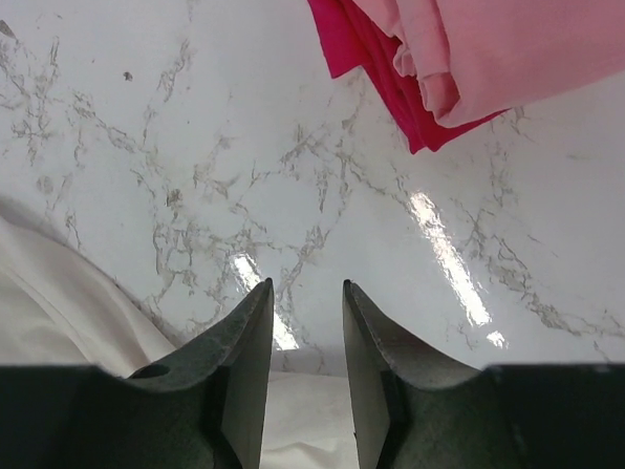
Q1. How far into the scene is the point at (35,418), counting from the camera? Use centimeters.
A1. 3.2 cm

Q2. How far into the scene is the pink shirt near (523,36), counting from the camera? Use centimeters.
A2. 14.4 cm

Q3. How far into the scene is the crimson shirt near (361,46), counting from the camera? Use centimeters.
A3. 22.0 cm

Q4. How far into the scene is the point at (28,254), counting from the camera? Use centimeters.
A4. 28.7 cm

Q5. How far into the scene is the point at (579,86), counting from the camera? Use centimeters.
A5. 16.3 cm

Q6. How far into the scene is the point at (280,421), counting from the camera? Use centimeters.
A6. 27.0 cm

